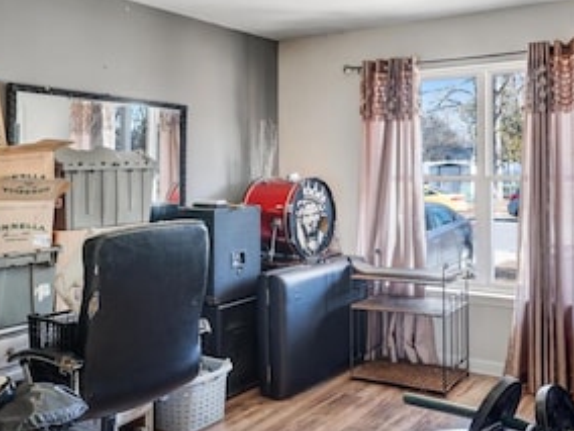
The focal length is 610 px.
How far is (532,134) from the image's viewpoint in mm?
3535

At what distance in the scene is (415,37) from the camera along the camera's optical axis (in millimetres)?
4107

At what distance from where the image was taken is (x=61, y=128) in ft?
10.7

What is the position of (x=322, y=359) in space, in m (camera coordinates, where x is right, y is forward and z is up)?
(0.23, 3.88, -0.87)

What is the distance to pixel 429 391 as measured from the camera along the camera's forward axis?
3659 millimetres

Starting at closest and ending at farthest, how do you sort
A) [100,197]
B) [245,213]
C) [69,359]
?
[69,359] → [100,197] → [245,213]

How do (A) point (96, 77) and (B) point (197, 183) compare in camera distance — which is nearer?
(A) point (96, 77)

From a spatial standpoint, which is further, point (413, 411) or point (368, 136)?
point (368, 136)

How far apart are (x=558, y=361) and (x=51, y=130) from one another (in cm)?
307

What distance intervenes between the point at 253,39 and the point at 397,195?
5.21 feet

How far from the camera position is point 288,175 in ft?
15.6

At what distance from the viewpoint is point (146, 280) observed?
229cm

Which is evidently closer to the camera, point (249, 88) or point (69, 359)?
point (69, 359)

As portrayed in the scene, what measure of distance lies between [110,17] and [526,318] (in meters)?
3.02

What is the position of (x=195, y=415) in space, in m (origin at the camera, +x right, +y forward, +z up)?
(-0.45, 3.19, -0.98)

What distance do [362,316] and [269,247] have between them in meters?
0.85

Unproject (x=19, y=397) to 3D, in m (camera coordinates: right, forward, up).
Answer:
(-0.67, 1.65, -0.45)

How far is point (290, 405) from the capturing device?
3.54m

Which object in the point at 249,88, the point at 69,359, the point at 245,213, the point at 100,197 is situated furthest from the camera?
the point at 249,88

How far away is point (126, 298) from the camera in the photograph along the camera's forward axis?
2242 millimetres

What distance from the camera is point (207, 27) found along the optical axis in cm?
412

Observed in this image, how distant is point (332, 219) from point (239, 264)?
0.93m

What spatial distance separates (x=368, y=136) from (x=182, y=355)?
7.34ft
